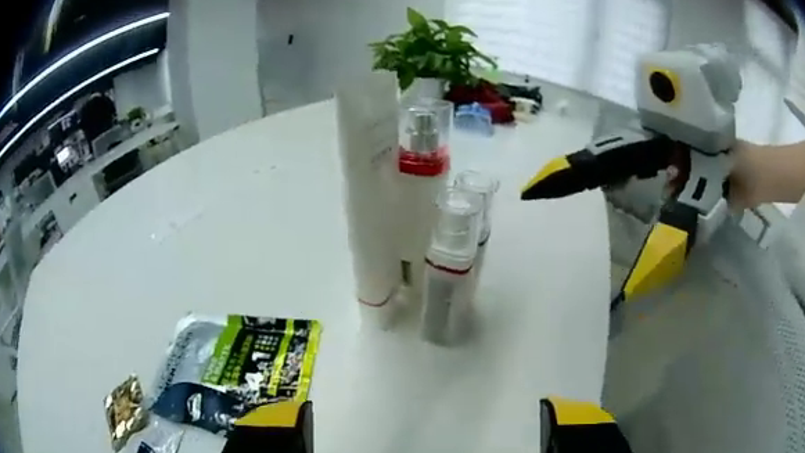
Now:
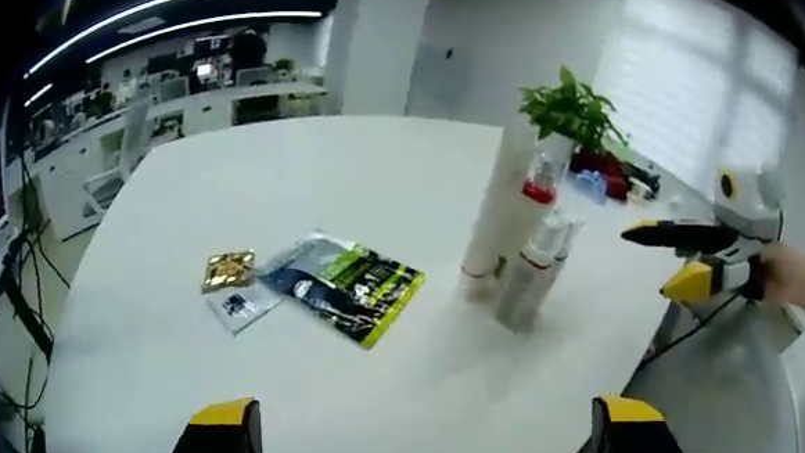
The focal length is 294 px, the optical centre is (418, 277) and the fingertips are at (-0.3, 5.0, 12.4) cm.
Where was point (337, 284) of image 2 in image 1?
[227, 385]
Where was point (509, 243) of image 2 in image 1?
[406, 242]
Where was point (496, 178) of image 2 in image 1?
[351, 163]
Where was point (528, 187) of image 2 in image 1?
[406, 161]
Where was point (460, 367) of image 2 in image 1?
[403, 419]
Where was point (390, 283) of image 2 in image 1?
[283, 353]
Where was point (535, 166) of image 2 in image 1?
[407, 128]
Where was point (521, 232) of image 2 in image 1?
[418, 223]
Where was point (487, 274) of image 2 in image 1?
[393, 293]
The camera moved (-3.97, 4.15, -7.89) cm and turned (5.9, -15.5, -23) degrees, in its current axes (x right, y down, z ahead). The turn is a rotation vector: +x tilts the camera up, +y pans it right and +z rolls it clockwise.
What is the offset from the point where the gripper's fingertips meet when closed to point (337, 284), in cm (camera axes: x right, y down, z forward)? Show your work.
Same point in image 1: (227, 385)
Lens distortion: large, but it mostly cancels out here
Without the rotation = (227, 385) rotated by (-5.9, 15.5, 23) degrees = (292, 342)
Shift in y = 342 − 284 = 58 px
Pixels from centre = 342 − 277 = 65 px
Depth = (focal length × move down − pixels from centre × move ahead) / shift = (294 × 4.15 − 65 × (-7.89)) / 58 = (1220.1 − (-512.85)) / 58 = 1732.95 / 58 = 29.9 cm
Right of the camera ≈ -8.5 cm
Down from the camera ≈ 0.8 cm
From the fingertips = (right, down, depth) − fingertips = (-8.5, 0.8, 29.9) − (-0.3, 5.0, 12.4) = (-8.2, -4.2, 17.5) cm
Is that point where the fingertips would close? no
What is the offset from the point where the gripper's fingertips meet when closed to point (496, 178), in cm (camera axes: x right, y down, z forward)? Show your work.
Same point in image 1: (351, 163)
Lens distortion: too large to triangulate
Estimated depth ≈ 22.9 cm
Right of the camera ≈ 6.5 cm
Down from the camera ≈ -8.3 cm
From the fingertips = (right, down, depth) − fingertips = (6.5, -8.3, 22.9) − (-0.3, 5.0, 12.4) = (6.8, -13.3, 10.5) cm
Is that point where the fingertips would close? no
